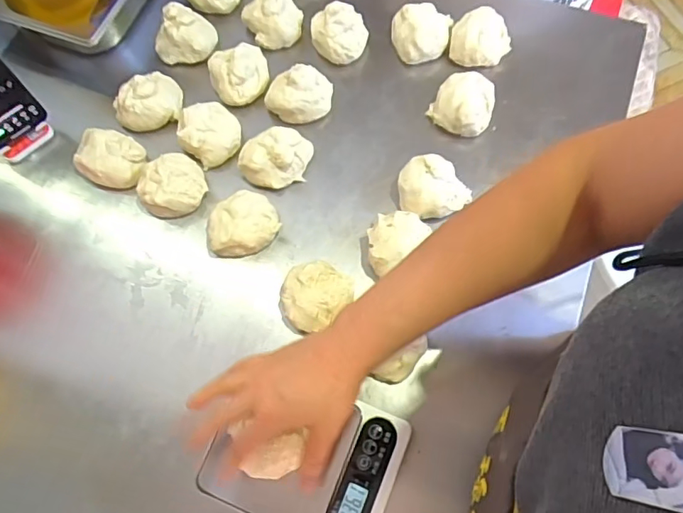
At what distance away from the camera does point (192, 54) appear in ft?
2.125

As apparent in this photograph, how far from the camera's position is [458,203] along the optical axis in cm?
56.0

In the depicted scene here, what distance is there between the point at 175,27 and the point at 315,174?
25.8 centimetres

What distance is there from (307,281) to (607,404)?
335 millimetres

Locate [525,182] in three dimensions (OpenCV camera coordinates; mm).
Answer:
(127, -51, 354)

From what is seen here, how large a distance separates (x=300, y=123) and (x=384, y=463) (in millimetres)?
390

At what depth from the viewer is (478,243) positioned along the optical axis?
368 millimetres

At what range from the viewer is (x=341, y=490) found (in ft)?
1.538

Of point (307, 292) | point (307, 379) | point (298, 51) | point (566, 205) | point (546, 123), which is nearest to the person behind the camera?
point (566, 205)

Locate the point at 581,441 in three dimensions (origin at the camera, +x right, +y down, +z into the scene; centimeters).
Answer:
(10.7, 8.3, 23.0)

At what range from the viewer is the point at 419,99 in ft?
2.108

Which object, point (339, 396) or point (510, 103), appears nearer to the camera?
point (339, 396)

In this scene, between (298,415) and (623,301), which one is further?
(298,415)

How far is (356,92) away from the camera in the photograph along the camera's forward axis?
0.640 metres

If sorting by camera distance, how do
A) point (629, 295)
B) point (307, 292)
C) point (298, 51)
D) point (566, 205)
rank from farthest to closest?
point (298, 51) → point (307, 292) → point (566, 205) → point (629, 295)

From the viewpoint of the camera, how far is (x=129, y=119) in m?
0.617

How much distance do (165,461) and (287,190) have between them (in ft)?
1.031

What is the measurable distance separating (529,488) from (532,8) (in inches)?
24.22

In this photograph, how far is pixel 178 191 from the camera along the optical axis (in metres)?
0.571

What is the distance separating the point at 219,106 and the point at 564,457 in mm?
519

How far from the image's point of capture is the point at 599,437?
22.2cm

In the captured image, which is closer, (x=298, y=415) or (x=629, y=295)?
(x=629, y=295)

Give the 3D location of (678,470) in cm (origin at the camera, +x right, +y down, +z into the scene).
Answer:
(12.4, 7.8, 18.9)
